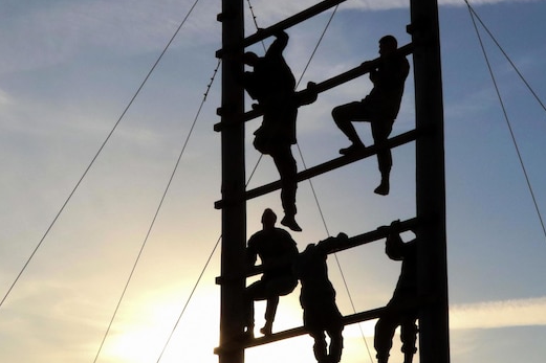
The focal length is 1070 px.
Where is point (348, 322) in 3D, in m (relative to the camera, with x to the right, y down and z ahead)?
(0.65, 1.22, 9.19)

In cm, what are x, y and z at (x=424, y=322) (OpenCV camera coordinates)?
(121, 113, 850)

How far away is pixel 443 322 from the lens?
8509 millimetres

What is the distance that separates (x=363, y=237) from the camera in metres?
9.10

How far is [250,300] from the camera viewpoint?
10402 mm

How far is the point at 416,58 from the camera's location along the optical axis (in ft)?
29.5

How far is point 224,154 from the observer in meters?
10.9

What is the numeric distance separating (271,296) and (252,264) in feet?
1.43

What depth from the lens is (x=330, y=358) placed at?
9489mm

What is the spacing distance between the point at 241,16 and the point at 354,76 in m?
2.24

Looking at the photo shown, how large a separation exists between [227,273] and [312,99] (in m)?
1.91

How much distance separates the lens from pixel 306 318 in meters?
9.62

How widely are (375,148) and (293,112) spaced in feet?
4.75

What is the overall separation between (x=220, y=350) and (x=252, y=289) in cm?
68

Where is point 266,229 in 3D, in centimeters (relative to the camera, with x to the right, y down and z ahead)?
(-6, 47, 1045)

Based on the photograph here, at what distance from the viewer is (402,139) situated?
903cm

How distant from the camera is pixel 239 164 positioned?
10.9 metres
